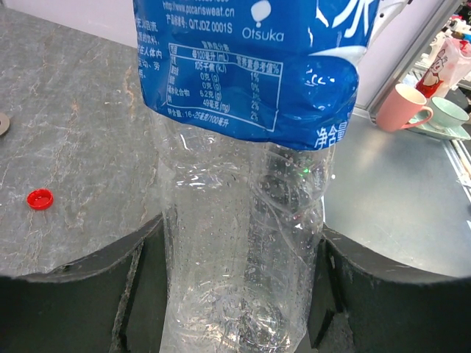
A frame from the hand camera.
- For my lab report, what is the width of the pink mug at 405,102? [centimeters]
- ~11.3 centimeters
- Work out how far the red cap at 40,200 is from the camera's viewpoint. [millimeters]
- ~404 millimeters
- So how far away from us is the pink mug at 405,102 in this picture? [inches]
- ~27.3 inches
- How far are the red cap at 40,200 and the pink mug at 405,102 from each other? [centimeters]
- ~77.2 centimeters
